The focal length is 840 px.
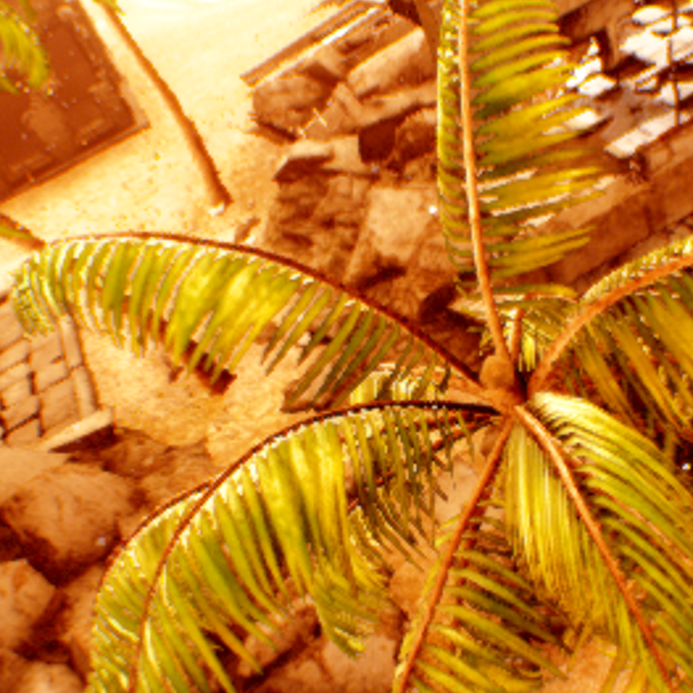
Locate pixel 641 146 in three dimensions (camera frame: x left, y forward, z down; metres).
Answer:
(-3.48, 9.79, -2.30)

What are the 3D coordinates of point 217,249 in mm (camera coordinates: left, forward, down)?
(610, 4328, -456)

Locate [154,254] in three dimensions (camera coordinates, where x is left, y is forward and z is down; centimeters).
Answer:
(91, 429, -42)

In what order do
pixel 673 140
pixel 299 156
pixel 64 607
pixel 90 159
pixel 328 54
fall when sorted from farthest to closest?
pixel 90 159, pixel 328 54, pixel 299 156, pixel 64 607, pixel 673 140

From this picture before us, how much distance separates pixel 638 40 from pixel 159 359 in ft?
38.1

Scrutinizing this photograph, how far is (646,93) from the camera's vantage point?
37.7 feet

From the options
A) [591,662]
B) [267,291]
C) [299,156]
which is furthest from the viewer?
[299,156]

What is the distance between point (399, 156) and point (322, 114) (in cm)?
738

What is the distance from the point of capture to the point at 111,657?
207 inches

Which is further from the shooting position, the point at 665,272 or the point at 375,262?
the point at 375,262

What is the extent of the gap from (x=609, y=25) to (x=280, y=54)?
23326 mm

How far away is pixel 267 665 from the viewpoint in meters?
11.1

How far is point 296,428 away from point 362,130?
16.1 meters

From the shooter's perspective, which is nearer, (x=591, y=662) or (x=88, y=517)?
(x=591, y=662)

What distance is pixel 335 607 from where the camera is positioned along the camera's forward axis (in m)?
5.69

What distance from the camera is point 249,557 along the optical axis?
351cm

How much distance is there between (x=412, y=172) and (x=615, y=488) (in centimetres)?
1532

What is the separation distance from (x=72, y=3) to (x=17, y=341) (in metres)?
16.7

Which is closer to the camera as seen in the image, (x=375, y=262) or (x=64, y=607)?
(x=64, y=607)

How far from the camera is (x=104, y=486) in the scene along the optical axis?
559 inches

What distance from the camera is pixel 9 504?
522 inches

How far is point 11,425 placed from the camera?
18990mm

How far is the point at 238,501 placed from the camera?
3.53m
